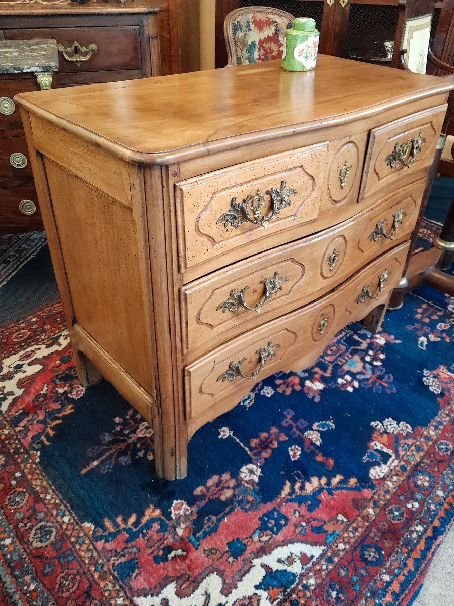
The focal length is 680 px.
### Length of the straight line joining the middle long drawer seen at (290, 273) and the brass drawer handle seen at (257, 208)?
My estimate is 0.27 m.

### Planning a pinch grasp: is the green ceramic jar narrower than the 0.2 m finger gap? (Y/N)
Y

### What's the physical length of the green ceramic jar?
Estimated 0.16 m.

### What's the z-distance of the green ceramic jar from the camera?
It's 2.04 m away.

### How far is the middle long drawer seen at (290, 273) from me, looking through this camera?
I'd say 1.84 m.

